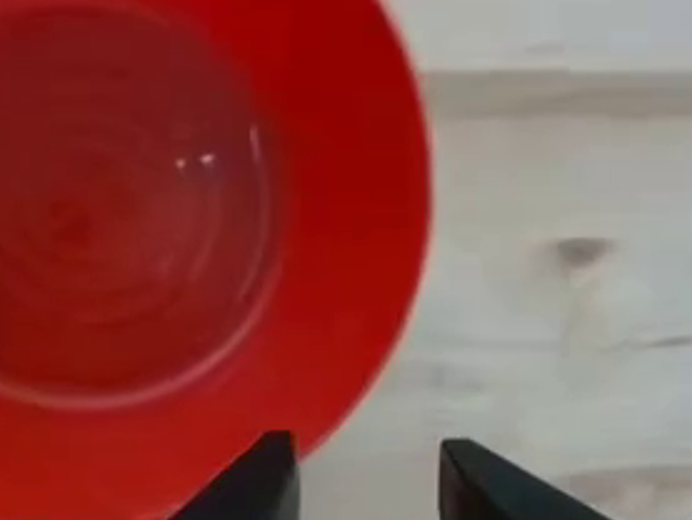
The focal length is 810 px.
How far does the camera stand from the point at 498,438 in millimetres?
215

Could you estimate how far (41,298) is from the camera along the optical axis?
169 millimetres

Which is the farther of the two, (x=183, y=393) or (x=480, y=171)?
(x=480, y=171)

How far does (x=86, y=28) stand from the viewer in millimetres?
172

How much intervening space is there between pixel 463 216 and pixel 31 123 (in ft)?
0.354

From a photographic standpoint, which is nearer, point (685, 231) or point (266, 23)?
point (266, 23)

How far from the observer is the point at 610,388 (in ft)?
0.750

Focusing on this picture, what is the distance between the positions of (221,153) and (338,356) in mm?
56

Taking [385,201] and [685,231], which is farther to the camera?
[685,231]

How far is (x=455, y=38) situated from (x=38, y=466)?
14.4 cm

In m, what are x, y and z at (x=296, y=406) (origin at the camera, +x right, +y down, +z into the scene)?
(-0.010, 0.029, 0.159)

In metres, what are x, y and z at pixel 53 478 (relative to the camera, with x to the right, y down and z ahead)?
(-0.055, 0.041, 0.147)

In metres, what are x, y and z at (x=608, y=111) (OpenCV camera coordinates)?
(0.072, -0.040, 0.231)

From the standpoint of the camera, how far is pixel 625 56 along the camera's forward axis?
0.233m

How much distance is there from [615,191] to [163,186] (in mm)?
125

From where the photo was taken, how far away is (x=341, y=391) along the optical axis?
155mm

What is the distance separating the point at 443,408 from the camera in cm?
20.9

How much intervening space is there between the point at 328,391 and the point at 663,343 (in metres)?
0.122

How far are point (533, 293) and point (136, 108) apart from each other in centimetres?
11.3

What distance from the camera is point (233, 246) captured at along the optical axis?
18.5 cm

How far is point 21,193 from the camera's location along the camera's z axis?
0.168 metres
